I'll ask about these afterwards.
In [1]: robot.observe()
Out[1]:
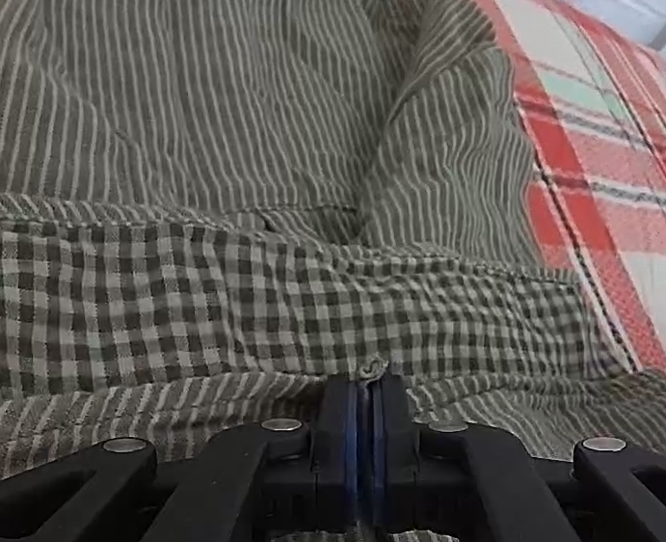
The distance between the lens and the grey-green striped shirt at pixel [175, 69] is 232 mm.
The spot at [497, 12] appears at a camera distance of 426 mm.
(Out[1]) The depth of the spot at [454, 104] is 256 mm.
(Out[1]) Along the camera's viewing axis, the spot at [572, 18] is 516 mm out.
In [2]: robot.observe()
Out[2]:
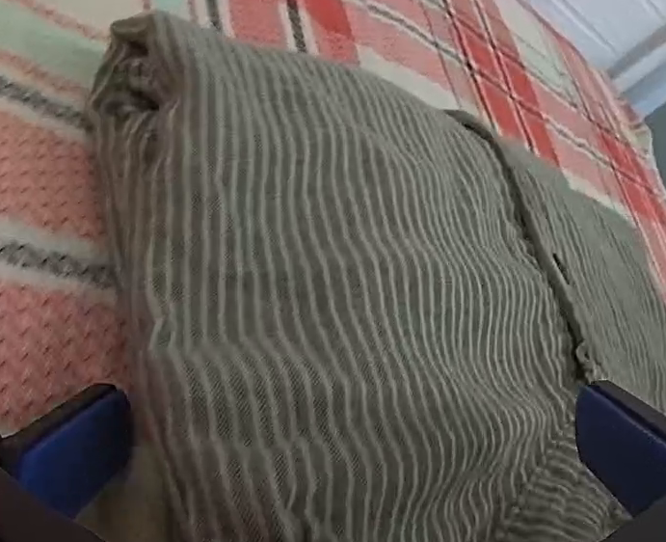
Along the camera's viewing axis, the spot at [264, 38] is 285 mm out.
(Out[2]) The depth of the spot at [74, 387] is 147 mm.
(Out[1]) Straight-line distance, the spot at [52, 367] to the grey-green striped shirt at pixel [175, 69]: 129 mm.
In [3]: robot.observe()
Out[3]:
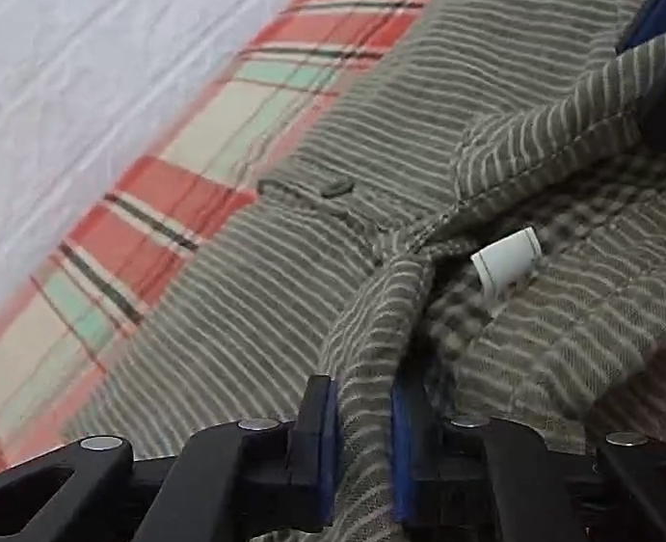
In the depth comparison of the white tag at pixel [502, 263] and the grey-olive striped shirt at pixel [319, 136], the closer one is the white tag.
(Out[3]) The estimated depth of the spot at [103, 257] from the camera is 453 mm.
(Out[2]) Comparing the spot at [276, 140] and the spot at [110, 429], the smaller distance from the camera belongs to the spot at [110, 429].
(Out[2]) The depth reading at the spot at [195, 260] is 151 mm.
